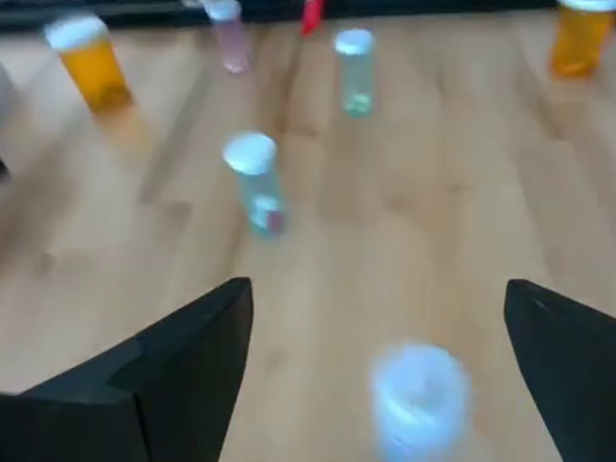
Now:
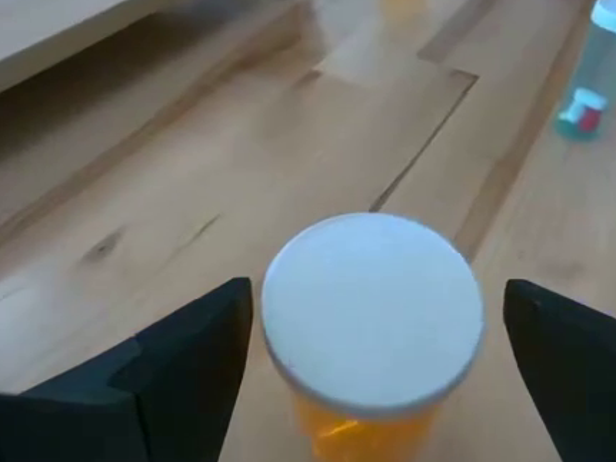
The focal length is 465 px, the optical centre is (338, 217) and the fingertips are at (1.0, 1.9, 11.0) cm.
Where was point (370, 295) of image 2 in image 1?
out of view
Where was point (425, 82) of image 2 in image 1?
[150, 224]
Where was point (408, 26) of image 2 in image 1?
[130, 166]
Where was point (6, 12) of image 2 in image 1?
out of view
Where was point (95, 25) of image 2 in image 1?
out of view
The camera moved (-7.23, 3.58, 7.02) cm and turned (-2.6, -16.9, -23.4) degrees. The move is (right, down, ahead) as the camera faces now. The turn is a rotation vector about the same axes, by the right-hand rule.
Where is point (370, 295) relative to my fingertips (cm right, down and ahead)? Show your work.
In image 1: out of view, so can't triangulate
Depth ~ 9.1 cm
Right of the camera = (x - centre x) * depth / focal length = (370 - 338) * 9.1 / 465 = 0.6 cm
Down from the camera = (y - centre y) * depth / focal length = (295 - 217) * 9.1 / 465 = 1.5 cm
From the fingertips = (right, down, depth) - fingertips = (0.6, 1.5, 9.1) - (1.0, 1.9, 11.0) = (-0.4, -0.4, -1.9) cm
If I closed now, would that point be between the fingertips? maybe
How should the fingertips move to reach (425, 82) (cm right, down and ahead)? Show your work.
In image 1: (150, 224)
Lens distortion: small
Corrected for the turn = (150, 224) rotated by (2.6, 16.9, 23.4) degrees = (308, 160)
Parallax in x = 308 - 425 = -117 px
Pixels from centre = 308 - 338 = -30 px
Depth = (focal length * move right - pixels from centre * move ahead) / parallax = (465 * (-7.23) - (-30) * 7.02) / (-117) = (-3361.95 - (-210.6)) / (-117) = -3151.35 / (-117) = 26.9 cm
Right of the camera = (x - centre x) * depth / focal length = (425 - 338) * 26.9 / 465 = 5.0 cm
Down from the camera = (y - centre y) * depth / focal length = (82 - 217) * 26.9 / 465 = -7.8 cm
From the fingertips = (right, down, depth) - fingertips = (5.0, -7.8, 26.9) - (1.0, 1.9, 11.0) = (4.0, -9.7, 15.9) cm
If I closed now, would that point be between the fingertips? no
